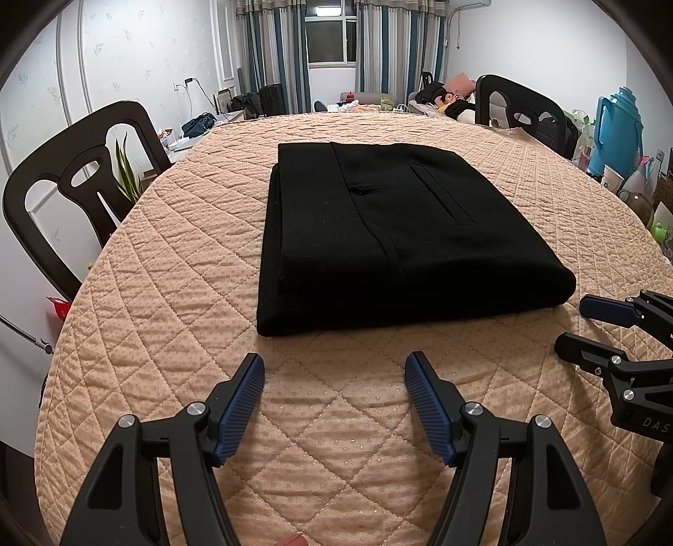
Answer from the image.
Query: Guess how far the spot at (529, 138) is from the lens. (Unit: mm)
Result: 470mm
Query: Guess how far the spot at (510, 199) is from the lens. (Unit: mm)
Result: 231mm
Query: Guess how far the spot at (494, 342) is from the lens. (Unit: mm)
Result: 122mm
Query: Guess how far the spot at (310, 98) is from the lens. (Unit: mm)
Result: 3227mm
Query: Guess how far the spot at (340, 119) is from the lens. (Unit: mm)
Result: 435mm
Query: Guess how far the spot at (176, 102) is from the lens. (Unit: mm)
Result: 1491mm
